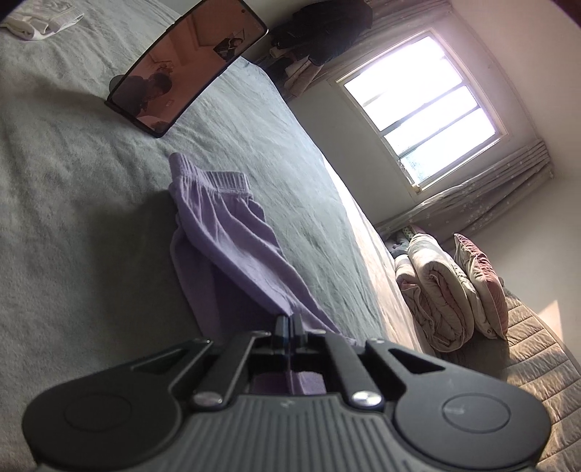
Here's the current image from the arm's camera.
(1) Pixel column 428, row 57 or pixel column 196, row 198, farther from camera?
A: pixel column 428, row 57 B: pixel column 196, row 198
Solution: A
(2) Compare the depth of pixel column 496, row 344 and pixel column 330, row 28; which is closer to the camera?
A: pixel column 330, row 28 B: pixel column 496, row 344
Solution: B
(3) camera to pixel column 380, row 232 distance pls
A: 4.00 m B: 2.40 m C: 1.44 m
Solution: B
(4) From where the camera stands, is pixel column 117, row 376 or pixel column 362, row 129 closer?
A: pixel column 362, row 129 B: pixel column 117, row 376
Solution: B
